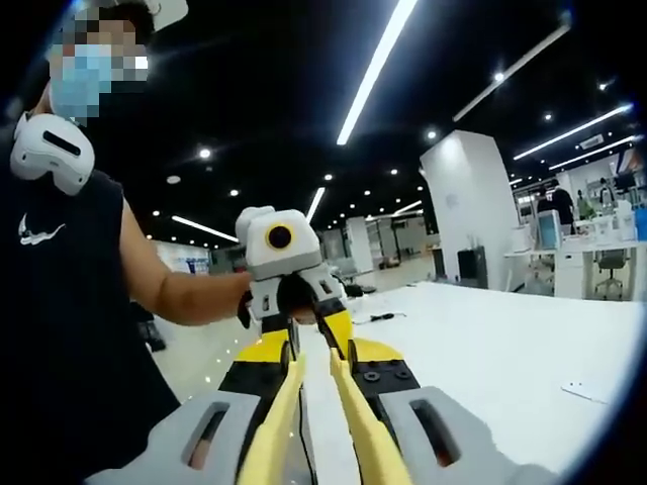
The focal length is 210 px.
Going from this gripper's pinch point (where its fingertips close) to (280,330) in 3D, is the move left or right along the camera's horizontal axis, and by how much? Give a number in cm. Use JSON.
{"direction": "left", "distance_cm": 4.0}

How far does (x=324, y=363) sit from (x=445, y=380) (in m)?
0.475

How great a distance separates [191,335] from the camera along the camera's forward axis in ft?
11.405

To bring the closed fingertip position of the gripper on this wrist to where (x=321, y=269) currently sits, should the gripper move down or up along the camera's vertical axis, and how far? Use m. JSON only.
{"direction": "up", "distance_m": 0.032}

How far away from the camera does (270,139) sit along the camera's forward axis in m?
2.659

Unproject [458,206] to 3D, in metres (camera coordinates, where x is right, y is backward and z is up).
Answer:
(2.010, -2.583, 0.582)

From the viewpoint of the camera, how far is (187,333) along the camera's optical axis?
3.594 metres

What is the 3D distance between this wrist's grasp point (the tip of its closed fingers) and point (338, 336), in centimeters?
1.2

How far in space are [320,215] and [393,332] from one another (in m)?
4.702

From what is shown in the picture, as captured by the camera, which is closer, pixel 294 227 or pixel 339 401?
pixel 294 227

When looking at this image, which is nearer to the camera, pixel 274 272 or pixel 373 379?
pixel 373 379

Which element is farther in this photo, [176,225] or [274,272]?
[176,225]

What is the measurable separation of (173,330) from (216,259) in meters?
2.323

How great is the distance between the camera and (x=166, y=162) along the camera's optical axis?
2.440 meters

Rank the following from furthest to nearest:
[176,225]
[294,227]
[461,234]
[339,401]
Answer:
[176,225] → [461,234] → [339,401] → [294,227]

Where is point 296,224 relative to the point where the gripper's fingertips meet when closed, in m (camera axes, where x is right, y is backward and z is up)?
(-0.033, -0.081, 0.077)

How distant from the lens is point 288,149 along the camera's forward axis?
2.956 m

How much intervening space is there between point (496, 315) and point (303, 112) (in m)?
2.676

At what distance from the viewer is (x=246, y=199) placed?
14.319 ft

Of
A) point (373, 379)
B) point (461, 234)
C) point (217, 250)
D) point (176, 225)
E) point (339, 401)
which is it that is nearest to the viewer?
point (373, 379)

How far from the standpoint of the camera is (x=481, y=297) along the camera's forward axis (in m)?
0.974

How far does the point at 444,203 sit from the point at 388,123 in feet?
4.858

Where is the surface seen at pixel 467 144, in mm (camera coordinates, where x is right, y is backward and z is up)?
(2075, -2210, 1428)

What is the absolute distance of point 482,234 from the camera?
2196 millimetres

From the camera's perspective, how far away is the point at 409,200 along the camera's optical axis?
496.0 centimetres

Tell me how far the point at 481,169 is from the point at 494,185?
1.052ft

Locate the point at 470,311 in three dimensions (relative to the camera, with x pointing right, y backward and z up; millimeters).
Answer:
(776, -860, -333)
